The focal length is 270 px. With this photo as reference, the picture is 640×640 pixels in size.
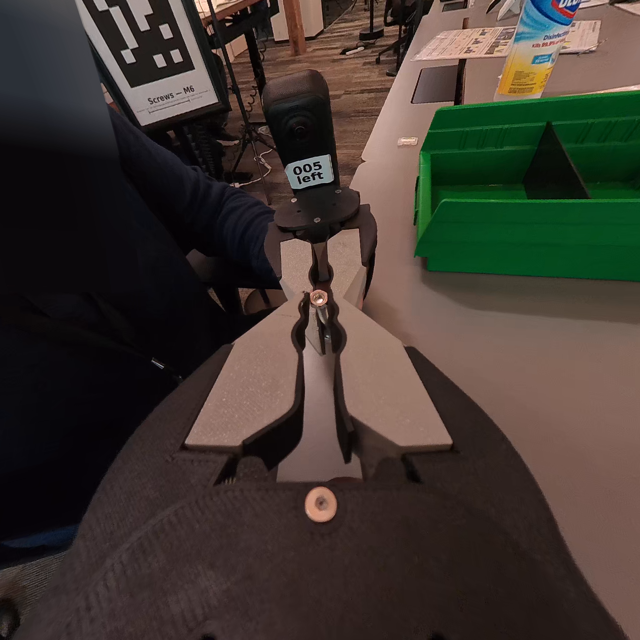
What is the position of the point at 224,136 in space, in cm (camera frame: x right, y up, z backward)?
(-88.2, 169.8, -248.0)

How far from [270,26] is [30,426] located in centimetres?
693.0

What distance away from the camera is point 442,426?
0.224 ft

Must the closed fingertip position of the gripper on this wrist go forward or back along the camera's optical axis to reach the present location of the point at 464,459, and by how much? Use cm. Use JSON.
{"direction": "back", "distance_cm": 9.2}

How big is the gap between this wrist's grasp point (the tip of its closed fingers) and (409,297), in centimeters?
19.3

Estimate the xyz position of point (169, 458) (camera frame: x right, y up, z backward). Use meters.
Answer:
(-0.034, -0.031, -0.061)

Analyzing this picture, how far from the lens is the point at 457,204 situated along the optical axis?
243 mm

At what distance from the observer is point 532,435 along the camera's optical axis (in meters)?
0.219

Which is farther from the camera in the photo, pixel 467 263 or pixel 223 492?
pixel 467 263

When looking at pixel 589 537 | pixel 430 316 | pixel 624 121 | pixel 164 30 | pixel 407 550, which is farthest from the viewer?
pixel 164 30

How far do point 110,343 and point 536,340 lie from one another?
41.4cm

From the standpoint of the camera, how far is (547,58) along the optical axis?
479 mm

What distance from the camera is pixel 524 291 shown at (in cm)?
29.6

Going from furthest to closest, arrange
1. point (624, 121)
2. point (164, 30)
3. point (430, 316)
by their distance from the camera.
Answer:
point (164, 30) > point (624, 121) > point (430, 316)

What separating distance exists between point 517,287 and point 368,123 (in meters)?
2.716

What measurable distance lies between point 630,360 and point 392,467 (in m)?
0.319

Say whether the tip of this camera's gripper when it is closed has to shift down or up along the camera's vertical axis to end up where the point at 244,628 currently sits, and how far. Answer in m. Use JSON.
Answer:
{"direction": "down", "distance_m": 0.057}

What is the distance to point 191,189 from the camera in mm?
384

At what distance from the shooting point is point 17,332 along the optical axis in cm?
21.1

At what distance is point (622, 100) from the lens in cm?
30.8

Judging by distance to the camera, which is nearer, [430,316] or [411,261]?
[430,316]

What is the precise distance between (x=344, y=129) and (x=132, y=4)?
7.364ft

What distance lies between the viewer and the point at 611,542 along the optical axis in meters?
0.178

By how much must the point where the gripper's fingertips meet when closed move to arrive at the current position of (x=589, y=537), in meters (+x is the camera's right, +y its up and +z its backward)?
(0.182, -0.160, -0.027)

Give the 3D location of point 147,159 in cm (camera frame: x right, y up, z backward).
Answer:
(-21.7, 20.2, -33.8)

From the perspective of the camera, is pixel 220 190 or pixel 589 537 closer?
pixel 589 537

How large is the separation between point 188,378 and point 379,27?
6165 mm
